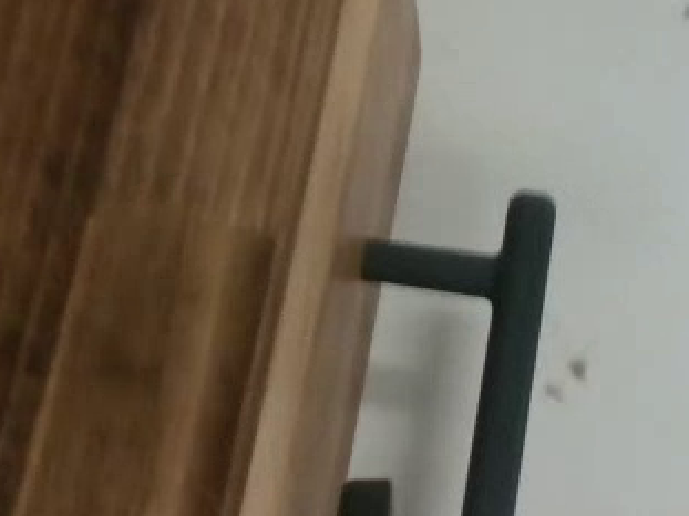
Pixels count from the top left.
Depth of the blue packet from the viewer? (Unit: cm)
Blue packet not found
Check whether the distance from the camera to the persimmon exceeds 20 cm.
Not in the image
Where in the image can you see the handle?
(499, 413)
